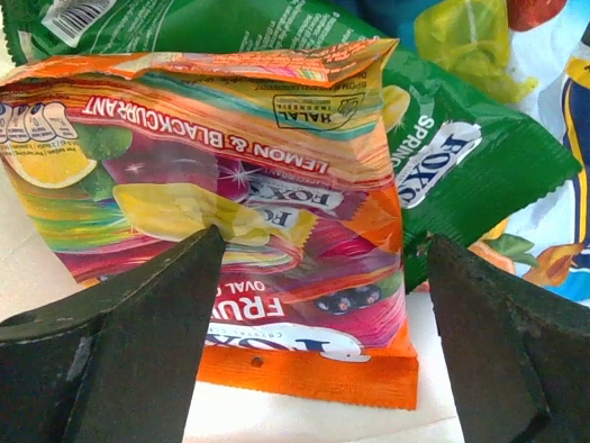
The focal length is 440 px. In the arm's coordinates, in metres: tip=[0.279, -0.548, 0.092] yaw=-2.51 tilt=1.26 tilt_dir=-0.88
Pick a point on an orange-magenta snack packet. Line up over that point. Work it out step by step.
Orange-magenta snack packet: at (223, 196)
Where the gripper would land: (321, 243)
Error right in the image ≈ -0.025 m
Error up in the image ≈ 0.007 m
Image right, in the arm's axes = (cos(yaw), sin(yaw)) = (cos(-2.51), sin(-2.51)) = (-0.807, -0.590)
Image up, in the arm's axes = (-sin(yaw), cos(yaw)) = (0.590, -0.807)
Move = error right * image right + error up * image up = -0.025 * (-0.807, -0.590) + 0.007 * (0.590, -0.807) = (0.024, 0.009) m
Target = tip + move = (0.279, -0.548) + (0.024, 0.009) = (0.303, -0.539) m
Distance to move = sqrt(0.024^2 + 0.009^2) = 0.026 m
Lined up already (within 0.02 m)? 0.026 >= 0.02, so no
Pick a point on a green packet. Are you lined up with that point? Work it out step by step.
Green packet: at (459, 156)
Where the gripper would land: (321, 243)
Error right in the image ≈ 0.045 m
Error up in the image ≈ 0.017 m
Image right, in the arm's axes = (cos(yaw), sin(yaw)) = (cos(-2.51), sin(-2.51)) = (-0.807, -0.590)
Image up, in the arm's axes = (-sin(yaw), cos(yaw)) = (0.590, -0.807)
Move = error right * image right + error up * image up = 0.045 * (-0.807, -0.590) + 0.017 * (0.590, -0.807) = (-0.026, -0.040) m
Target = tip + move = (0.279, -0.548) + (-0.026, -0.040) = (0.253, -0.588) m
Distance to move = sqrt((-0.026)^2 + (-0.040)^2) = 0.048 m
Lined up (within 0.02 m)? 0.048 >= 0.02, so no
